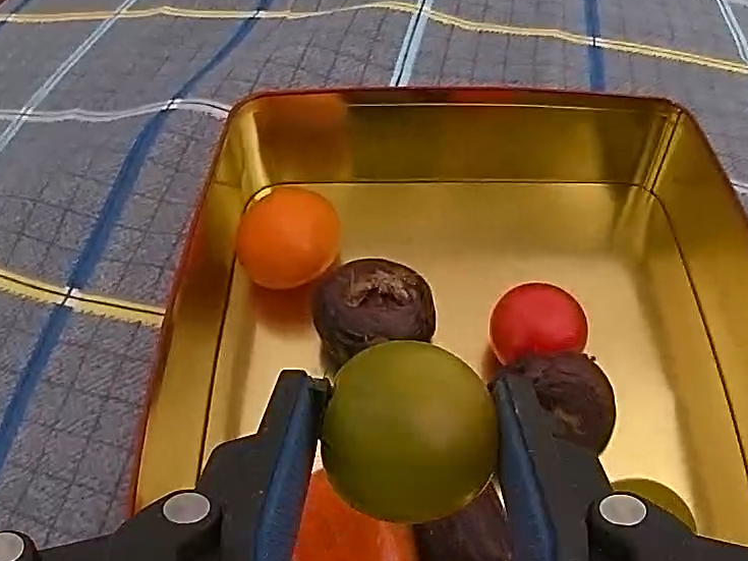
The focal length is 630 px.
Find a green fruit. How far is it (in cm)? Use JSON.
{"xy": [411, 430], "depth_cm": 9.8}
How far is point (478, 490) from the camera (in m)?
0.103
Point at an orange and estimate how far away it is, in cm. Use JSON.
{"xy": [287, 241], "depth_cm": 20.5}
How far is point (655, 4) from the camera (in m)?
0.384
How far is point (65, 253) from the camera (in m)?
0.233
